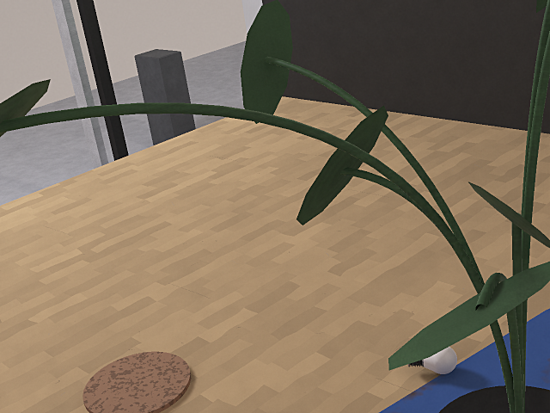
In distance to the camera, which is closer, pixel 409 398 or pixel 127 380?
pixel 409 398

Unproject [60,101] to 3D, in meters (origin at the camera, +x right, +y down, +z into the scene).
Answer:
(-1.400, -0.682, 5.061)

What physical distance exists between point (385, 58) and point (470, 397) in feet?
2.73

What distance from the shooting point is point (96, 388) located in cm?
63.4

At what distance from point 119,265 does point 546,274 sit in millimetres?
636

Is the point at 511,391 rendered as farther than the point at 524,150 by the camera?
No

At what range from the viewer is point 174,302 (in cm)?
75.6

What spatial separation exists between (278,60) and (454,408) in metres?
0.23

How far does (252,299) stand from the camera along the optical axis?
2.426 ft

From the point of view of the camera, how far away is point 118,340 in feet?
2.32

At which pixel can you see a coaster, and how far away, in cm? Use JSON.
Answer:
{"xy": [137, 384], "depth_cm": 63.1}

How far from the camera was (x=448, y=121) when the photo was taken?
1140mm

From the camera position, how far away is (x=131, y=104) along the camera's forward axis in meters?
0.27

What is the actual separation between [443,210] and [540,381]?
0.25m

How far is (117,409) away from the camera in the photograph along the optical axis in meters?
0.60

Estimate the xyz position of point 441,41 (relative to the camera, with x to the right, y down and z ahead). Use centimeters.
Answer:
(23.7, -23.5, 110.6)

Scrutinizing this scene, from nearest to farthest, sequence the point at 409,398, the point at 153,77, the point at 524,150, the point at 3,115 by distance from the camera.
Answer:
the point at 3,115 → the point at 409,398 → the point at 524,150 → the point at 153,77

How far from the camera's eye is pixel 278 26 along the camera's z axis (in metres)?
0.50
